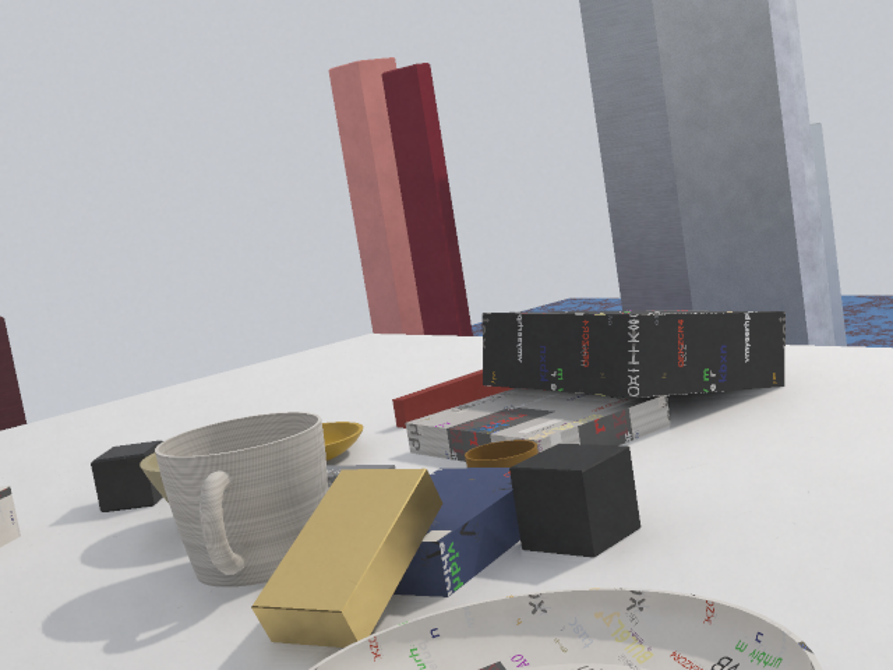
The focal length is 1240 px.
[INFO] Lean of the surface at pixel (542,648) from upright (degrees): 69
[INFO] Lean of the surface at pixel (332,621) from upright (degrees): 24
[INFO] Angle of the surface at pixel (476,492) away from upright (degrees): 90
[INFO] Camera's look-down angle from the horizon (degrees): 8
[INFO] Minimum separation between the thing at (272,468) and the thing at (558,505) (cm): 9.5
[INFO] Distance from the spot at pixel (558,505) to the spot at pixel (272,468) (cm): 13.3
